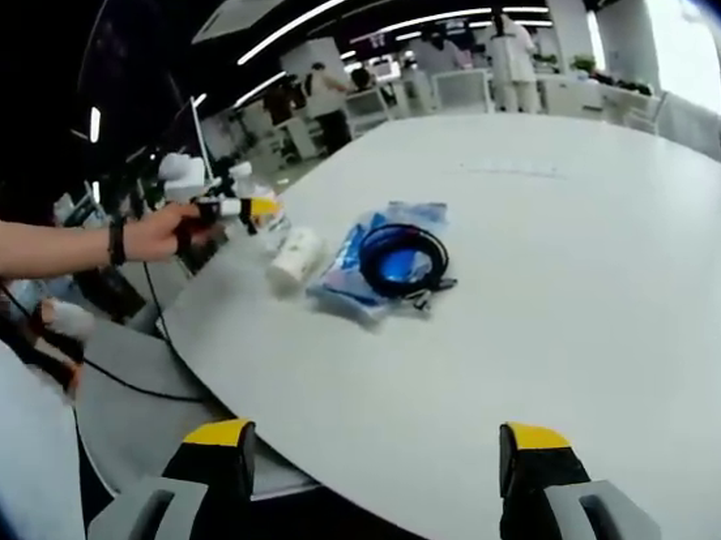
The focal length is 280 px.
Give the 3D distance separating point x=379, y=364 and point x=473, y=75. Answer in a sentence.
The direct distance between point x=379, y=364 and point x=473, y=75 works out to 82.8 in.
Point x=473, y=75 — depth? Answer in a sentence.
The distance from the camera to point x=473, y=75 comes out to 58.8 in.
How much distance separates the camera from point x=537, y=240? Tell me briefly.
From the lens, point x=537, y=240 is about 12.0 in away.
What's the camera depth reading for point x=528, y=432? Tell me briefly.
Point x=528, y=432 has a depth from the camera of 2.9 in.
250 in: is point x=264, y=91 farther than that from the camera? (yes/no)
No.
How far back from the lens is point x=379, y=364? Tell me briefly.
In camera coordinates, point x=379, y=364 has a depth of 10.1 in.
